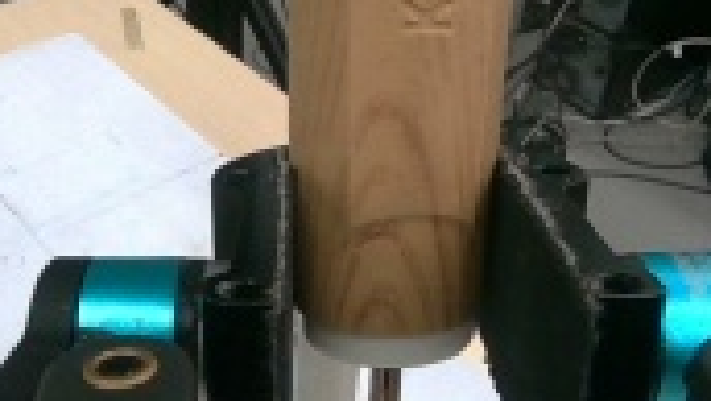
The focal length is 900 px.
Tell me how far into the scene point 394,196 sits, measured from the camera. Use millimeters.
97mm
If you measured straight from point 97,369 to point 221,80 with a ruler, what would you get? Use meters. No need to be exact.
0.60m
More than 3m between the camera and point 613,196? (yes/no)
no
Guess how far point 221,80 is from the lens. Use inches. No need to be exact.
26in
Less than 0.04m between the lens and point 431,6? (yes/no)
no
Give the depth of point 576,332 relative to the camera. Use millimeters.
78mm
